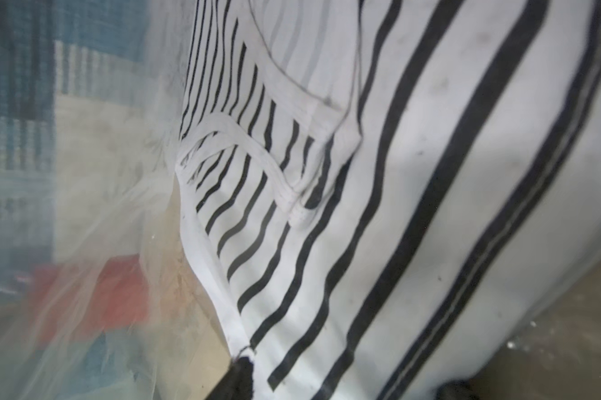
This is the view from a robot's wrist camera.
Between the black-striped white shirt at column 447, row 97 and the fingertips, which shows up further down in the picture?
The fingertips

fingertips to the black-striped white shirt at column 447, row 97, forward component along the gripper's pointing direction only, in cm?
1.4 cm

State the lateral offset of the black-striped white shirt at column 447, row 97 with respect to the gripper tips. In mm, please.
Right by 25 mm

